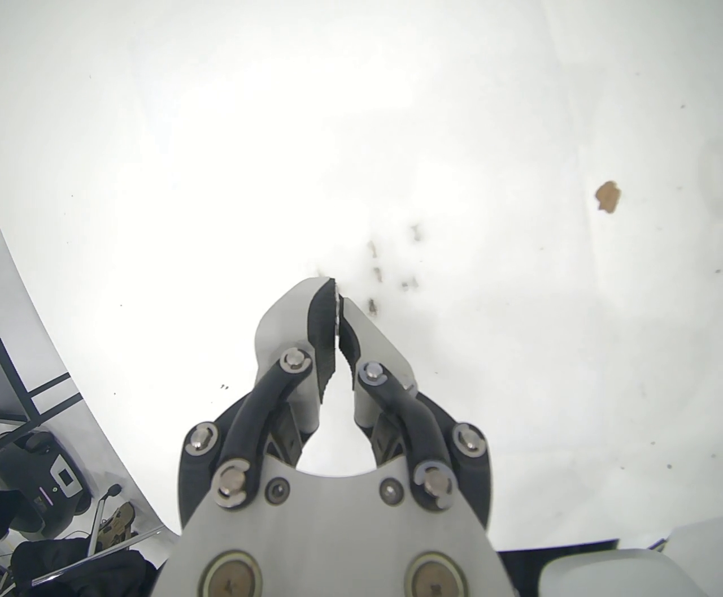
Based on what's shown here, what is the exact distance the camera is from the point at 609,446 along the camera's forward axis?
5.99 inches

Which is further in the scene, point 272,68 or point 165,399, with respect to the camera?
point 165,399

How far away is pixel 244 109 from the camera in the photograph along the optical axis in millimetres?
139

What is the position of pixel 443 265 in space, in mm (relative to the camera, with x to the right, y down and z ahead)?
(53, -19, 142)

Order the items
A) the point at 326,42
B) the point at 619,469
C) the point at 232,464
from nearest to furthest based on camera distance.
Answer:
the point at 232,464, the point at 326,42, the point at 619,469

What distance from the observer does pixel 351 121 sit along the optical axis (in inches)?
5.16

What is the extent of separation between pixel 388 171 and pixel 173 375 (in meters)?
0.206

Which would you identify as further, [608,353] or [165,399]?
[165,399]

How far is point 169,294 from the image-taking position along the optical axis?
18.2 cm

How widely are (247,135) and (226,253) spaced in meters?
0.067

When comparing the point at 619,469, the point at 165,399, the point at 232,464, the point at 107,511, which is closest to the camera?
the point at 232,464

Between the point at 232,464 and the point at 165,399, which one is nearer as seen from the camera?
the point at 232,464

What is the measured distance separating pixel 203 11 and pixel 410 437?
0.709 ft

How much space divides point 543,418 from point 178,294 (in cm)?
24.4

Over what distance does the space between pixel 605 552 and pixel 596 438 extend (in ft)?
0.539

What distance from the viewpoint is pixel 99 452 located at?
132.0 cm

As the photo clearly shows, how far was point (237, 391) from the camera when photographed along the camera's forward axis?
0.634 ft

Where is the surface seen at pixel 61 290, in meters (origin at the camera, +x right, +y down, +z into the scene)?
(-0.227, -0.009, 0.204)

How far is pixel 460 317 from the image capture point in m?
0.148

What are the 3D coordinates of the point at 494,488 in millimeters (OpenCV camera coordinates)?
(102, 126, 174)

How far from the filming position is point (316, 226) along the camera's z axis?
0.150 m

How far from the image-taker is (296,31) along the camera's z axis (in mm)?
124

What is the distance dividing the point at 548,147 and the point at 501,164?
21 mm
